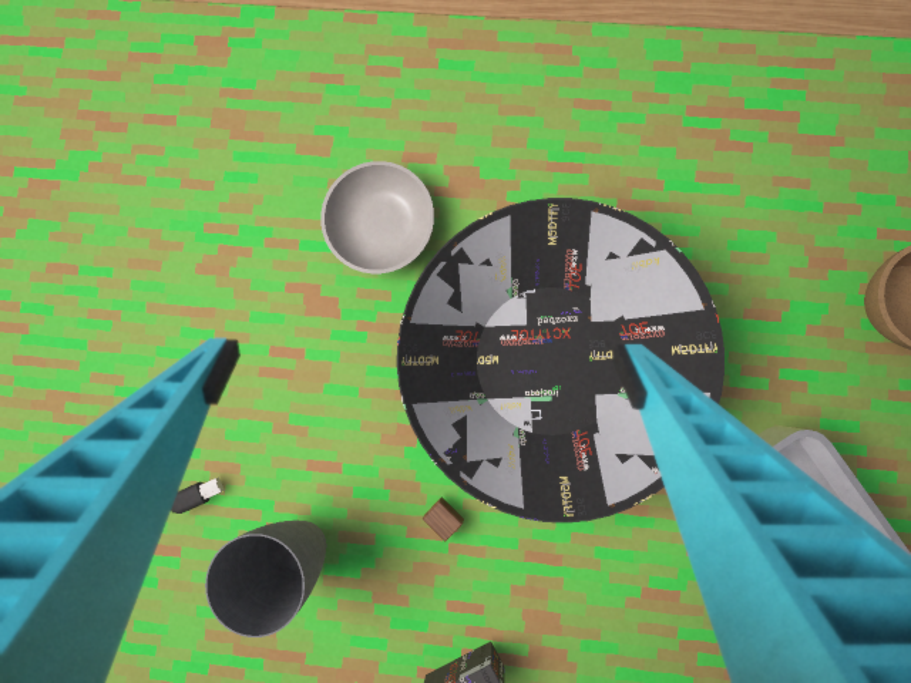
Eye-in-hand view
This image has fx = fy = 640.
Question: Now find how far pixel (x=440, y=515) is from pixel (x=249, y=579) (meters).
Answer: 0.147 m

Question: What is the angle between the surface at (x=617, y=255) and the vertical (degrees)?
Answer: 40 deg

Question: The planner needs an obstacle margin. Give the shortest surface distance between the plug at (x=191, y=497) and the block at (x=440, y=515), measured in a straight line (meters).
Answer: 0.164 m

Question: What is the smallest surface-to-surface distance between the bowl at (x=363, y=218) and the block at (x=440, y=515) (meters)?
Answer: 0.181 m

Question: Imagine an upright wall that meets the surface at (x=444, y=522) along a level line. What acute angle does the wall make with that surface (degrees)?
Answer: 89 deg

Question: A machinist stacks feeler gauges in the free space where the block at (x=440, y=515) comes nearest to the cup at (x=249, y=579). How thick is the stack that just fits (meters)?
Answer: 0.077 m

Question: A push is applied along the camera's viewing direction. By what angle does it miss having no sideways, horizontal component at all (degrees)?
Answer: 5 deg

